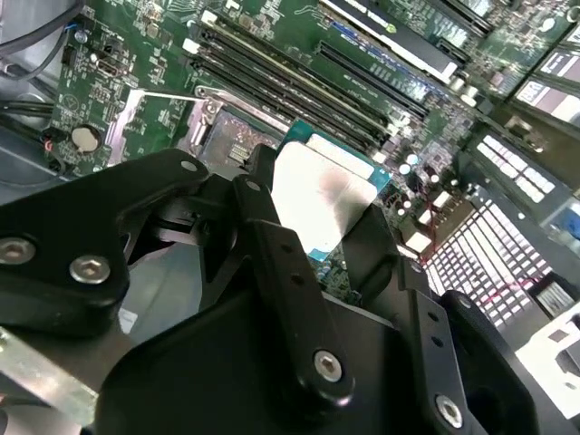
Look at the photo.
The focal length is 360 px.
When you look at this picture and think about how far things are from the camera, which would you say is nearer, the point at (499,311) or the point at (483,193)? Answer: the point at (499,311)
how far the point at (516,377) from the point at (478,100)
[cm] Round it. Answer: 16 centimeters
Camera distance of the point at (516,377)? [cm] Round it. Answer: 9 centimeters
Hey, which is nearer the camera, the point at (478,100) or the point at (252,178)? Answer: the point at (252,178)
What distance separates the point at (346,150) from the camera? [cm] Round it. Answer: 14 centimeters
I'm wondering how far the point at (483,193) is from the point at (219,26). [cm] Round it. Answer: 22 centimeters
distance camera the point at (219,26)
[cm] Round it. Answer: 23 centimeters
